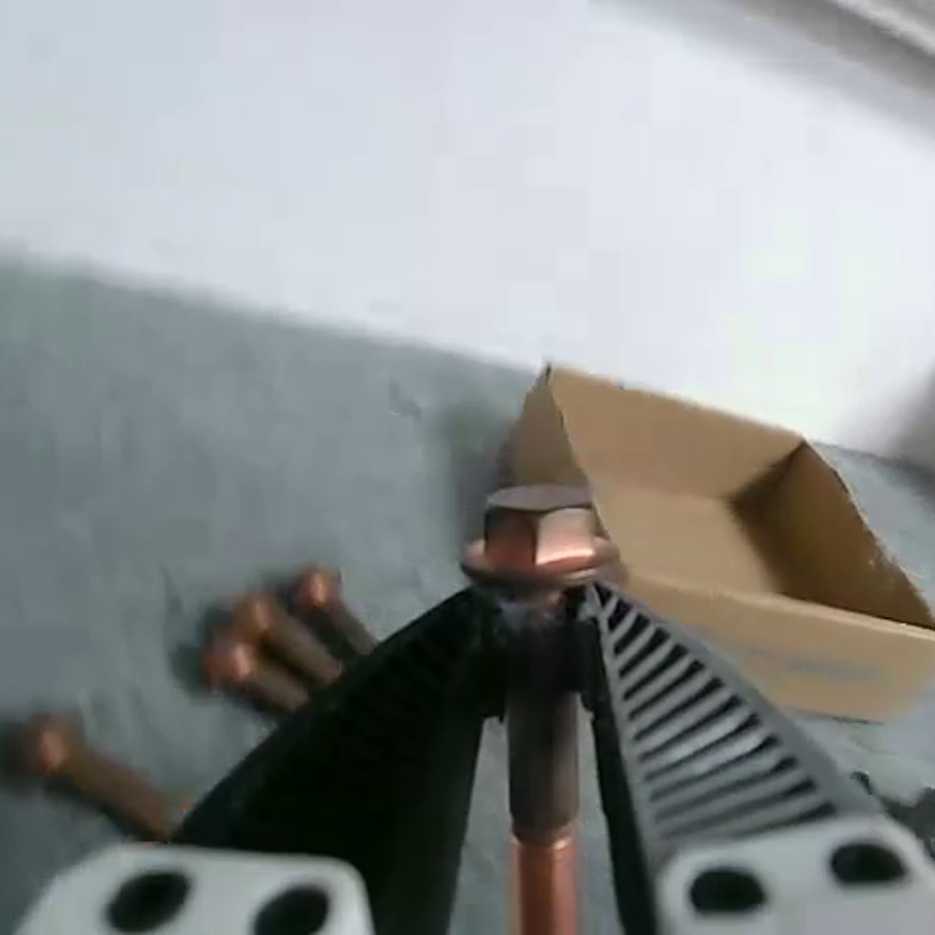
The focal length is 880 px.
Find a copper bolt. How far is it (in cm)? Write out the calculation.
Location: (316, 595)
Edge pixels: (300, 576), (363, 624)
Apparent span = √((363 - 300)² + (624 - 576)²) = 79 px
Physical span ≈ 2.9 cm
Distance from the camera = focal length × physical span / apparent span = 880 × 2.9 / 79 = 32.3 cm
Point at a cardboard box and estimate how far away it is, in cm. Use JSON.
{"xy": [741, 534], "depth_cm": 46.8}
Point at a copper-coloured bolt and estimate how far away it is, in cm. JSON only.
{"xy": [260, 622], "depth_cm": 28.6}
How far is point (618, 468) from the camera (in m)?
0.452
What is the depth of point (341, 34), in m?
0.413
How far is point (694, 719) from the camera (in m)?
0.091
